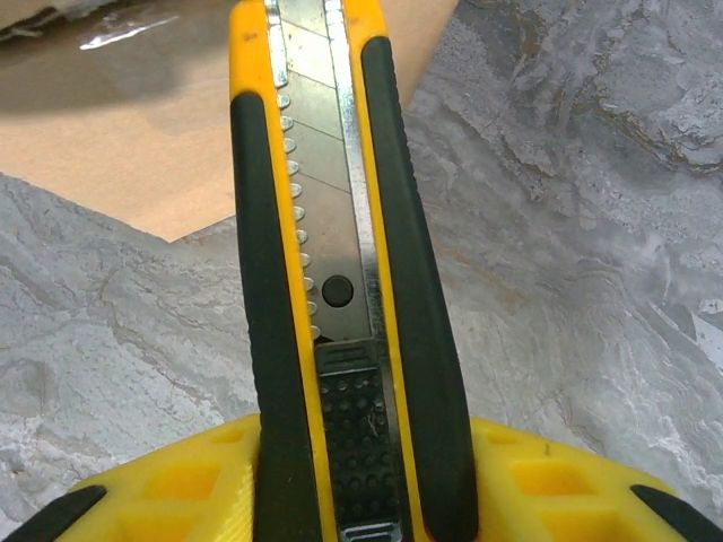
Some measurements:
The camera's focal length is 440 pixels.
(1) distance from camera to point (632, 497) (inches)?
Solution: Roughly 2.6in.
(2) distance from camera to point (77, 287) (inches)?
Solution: Roughly 8.9in.
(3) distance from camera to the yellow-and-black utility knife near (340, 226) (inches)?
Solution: Roughly 3.1in.
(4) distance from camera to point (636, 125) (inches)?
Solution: Roughly 11.0in.
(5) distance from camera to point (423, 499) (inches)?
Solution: Roughly 2.9in.
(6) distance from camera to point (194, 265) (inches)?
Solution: Roughly 9.3in.
